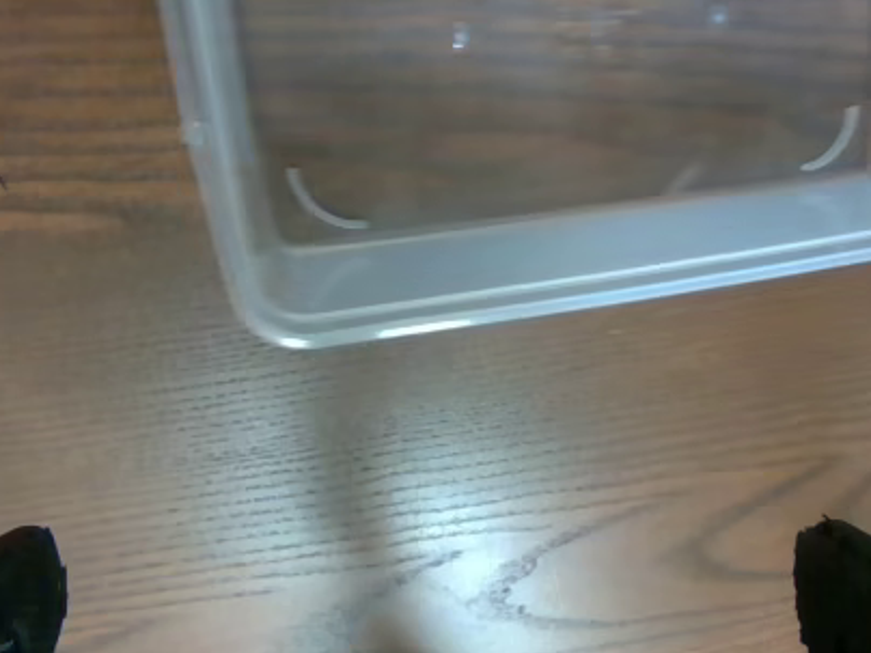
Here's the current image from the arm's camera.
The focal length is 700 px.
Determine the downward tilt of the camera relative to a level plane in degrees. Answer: 71°
